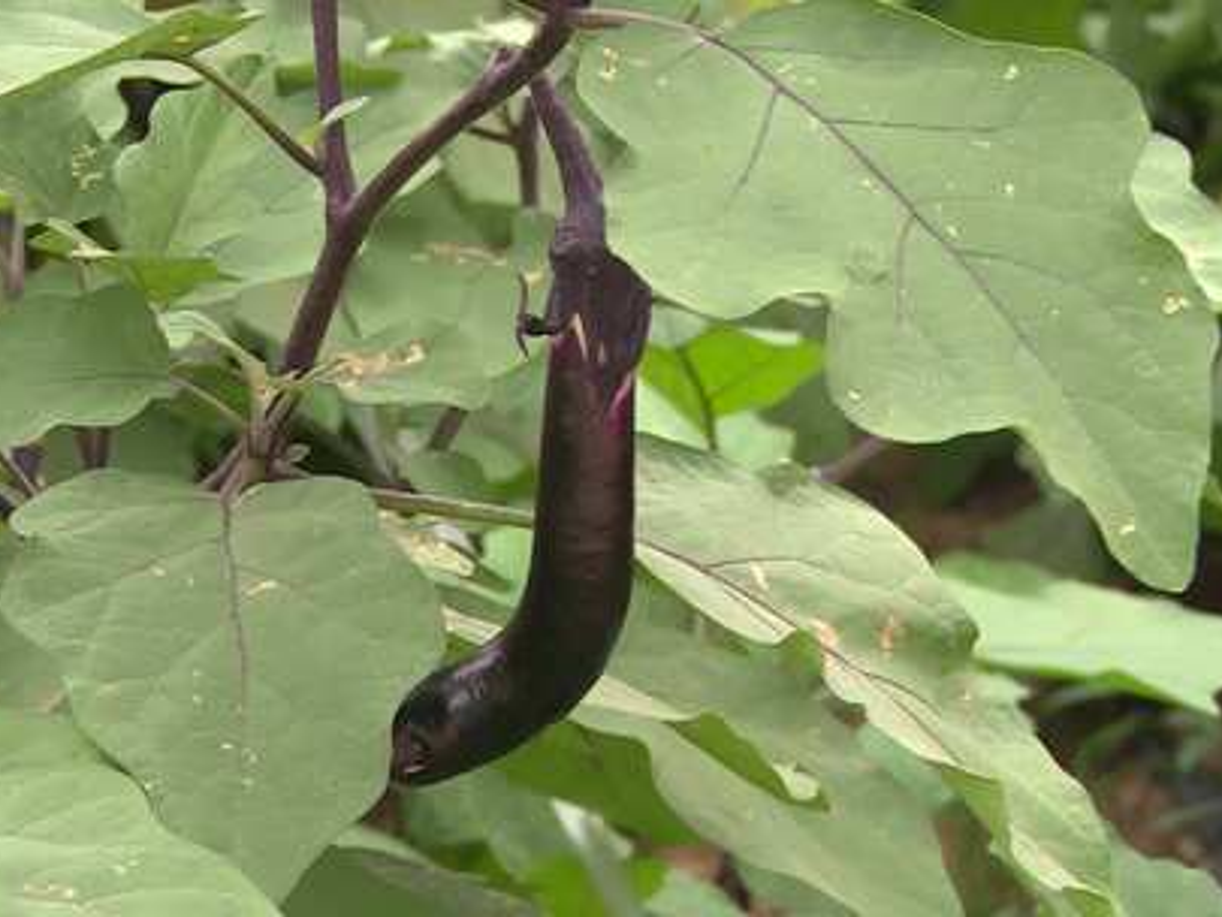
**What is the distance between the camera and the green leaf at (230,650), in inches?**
57.6 inches

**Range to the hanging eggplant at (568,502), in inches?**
58.8 inches

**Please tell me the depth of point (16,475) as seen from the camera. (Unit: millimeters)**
1695 millimeters

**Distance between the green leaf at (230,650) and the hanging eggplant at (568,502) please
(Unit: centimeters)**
12.4 centimeters

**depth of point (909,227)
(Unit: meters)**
1.432 meters

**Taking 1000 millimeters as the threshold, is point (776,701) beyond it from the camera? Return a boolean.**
true

